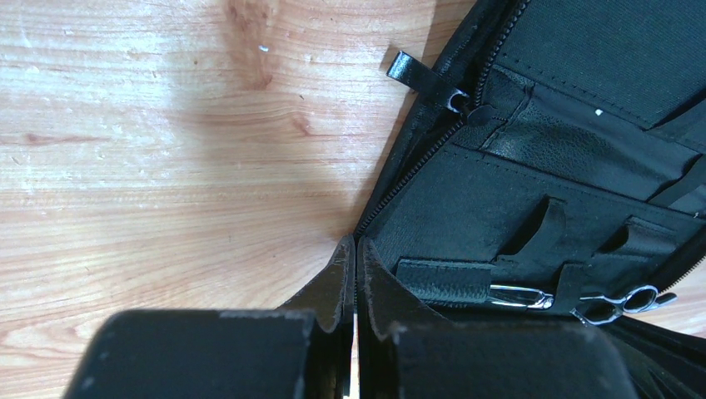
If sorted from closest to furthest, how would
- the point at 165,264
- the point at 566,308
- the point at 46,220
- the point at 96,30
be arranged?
the point at 96,30
the point at 46,220
the point at 165,264
the point at 566,308

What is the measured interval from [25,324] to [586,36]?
0.23 m

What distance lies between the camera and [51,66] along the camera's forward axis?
93mm

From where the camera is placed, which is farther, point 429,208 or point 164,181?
point 429,208

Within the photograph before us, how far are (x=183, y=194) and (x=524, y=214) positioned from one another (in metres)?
0.14

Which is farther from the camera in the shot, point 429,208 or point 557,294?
point 557,294

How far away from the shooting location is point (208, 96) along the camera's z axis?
10.8cm

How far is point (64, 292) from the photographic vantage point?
130 mm

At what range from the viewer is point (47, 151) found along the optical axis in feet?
0.34

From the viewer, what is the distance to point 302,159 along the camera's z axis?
0.13 m

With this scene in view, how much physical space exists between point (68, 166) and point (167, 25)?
5.3 cm

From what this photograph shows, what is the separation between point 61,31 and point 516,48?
0.441 feet

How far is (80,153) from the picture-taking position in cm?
10.6

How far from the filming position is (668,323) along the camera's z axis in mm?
300

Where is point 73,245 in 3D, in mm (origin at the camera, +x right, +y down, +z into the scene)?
(-97, 15, 121)

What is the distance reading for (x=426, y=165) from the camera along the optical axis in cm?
13.8

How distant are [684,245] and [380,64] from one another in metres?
0.22

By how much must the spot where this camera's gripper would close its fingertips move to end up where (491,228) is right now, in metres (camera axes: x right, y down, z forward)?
(0.063, -0.006, 0.018)

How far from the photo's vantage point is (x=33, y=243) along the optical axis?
117mm

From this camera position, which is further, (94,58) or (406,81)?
(406,81)

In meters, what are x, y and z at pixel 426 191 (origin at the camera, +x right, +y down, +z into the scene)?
(0.028, -0.005, 0.148)

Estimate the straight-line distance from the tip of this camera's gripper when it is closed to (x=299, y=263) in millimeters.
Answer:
26

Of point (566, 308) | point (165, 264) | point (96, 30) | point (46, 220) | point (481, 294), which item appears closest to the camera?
point (96, 30)

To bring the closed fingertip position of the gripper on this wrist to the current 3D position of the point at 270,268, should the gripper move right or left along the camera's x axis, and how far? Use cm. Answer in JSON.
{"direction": "left", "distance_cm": 3.5}

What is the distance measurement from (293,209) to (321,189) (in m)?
0.01

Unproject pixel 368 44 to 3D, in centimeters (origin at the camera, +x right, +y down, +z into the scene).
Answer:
(0.3, -5.0, 11.2)

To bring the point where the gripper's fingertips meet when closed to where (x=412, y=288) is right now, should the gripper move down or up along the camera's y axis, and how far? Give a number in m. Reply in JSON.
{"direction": "down", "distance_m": 0.023}
